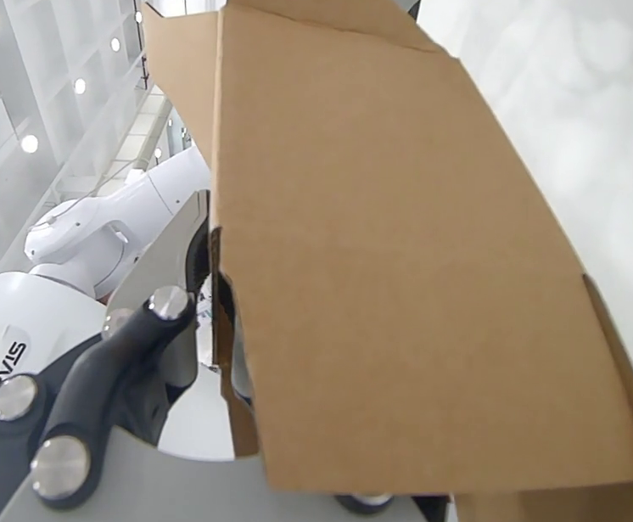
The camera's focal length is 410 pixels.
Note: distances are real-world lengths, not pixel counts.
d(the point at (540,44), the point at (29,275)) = 53.9 centimeters.
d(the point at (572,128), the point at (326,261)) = 30.7 centimeters.
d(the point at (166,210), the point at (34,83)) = 552.5 centimeters.
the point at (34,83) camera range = 426.7 centimeters.
